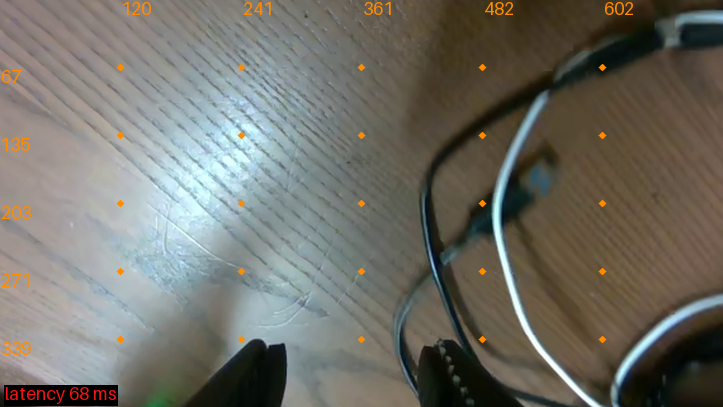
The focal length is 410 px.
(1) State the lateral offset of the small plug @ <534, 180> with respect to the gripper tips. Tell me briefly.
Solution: Around 3.1 inches to the right.
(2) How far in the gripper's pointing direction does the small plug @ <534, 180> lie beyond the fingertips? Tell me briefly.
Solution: 3.8 inches along the approach axis.
